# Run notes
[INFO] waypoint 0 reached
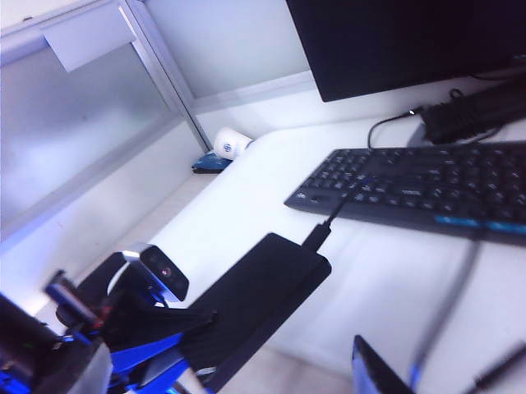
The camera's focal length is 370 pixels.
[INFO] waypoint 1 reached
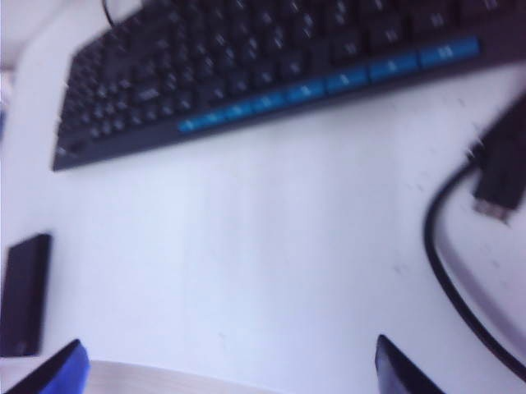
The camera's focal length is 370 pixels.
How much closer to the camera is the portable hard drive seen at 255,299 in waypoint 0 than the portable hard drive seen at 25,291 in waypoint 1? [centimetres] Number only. 9.2
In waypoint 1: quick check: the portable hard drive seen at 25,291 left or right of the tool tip left
